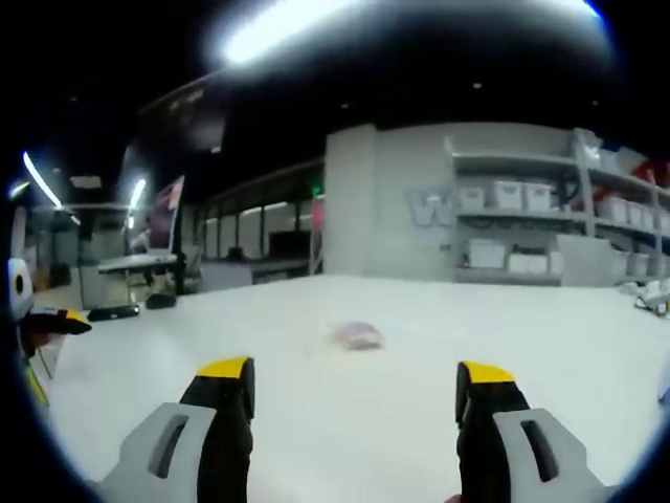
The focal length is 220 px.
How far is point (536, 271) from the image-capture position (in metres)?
1.653

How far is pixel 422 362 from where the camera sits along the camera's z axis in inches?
10.79

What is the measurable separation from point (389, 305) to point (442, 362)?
31.4 cm

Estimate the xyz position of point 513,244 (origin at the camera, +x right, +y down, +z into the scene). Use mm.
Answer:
(1890, -186, 2058)

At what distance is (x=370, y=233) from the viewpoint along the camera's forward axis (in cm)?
266.4

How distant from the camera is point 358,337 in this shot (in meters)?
0.348

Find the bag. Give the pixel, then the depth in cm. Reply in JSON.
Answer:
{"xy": [358, 336], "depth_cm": 35.0}

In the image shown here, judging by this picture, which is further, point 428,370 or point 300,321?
point 300,321

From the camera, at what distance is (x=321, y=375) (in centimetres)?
24.5

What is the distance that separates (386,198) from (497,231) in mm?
1438

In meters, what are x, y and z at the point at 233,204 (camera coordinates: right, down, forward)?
(-2.622, -1.270, 4.459)

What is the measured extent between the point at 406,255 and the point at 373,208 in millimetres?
1421

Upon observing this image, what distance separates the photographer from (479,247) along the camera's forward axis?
1940 millimetres

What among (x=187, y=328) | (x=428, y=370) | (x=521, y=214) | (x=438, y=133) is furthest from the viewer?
(x=438, y=133)

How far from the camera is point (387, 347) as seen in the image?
327 mm

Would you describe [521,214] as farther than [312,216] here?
No

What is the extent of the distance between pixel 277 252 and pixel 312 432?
337.6 cm

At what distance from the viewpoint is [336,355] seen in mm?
302
